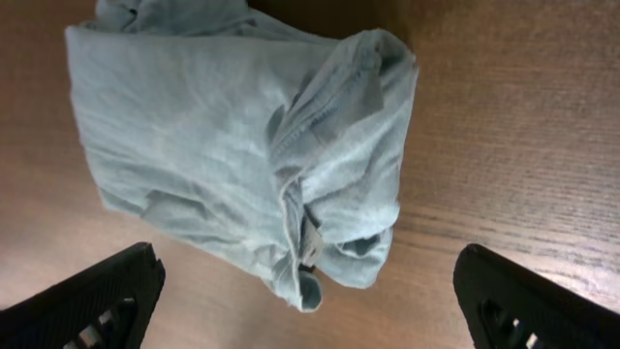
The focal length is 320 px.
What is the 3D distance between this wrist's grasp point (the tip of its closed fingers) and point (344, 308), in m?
0.155

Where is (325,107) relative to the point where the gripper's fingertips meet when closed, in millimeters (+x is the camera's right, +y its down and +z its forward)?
(8, -64, 42)

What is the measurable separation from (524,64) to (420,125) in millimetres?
52

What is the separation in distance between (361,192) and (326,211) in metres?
0.022

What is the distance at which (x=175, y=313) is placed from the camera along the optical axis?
12.85 inches

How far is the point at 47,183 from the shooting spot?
34.3 centimetres

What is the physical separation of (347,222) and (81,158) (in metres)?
0.279

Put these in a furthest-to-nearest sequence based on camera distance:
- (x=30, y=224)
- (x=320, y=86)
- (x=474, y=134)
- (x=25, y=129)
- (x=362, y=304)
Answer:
(x=30, y=224), (x=25, y=129), (x=362, y=304), (x=474, y=134), (x=320, y=86)

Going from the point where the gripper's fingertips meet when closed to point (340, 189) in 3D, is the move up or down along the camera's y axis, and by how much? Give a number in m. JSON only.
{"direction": "up", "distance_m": 0.027}

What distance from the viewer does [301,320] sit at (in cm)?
25.5

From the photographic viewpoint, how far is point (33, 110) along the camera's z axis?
1.011 ft

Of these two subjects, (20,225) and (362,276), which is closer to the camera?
(362,276)

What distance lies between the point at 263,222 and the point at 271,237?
0.010 meters

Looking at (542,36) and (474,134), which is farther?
(474,134)

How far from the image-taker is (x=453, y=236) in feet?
0.593

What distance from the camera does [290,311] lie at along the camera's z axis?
25.7cm

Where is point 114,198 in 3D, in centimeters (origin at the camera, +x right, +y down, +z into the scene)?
(-15.0, 1.9, 24.4)

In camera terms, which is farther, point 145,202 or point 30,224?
point 30,224

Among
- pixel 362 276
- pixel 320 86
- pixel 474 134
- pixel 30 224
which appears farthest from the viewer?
pixel 30 224

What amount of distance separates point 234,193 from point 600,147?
0.180m

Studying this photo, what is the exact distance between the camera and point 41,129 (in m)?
0.314

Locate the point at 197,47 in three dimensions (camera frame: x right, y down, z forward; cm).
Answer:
(-5.5, -6.2, 15.5)

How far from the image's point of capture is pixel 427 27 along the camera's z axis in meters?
0.152

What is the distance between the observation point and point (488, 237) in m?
0.173

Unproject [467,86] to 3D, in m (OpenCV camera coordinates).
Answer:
(0.079, -0.043, 0.154)

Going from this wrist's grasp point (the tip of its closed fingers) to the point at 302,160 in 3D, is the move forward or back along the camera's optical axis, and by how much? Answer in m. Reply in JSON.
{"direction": "forward", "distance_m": 0.051}

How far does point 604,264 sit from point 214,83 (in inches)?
8.39
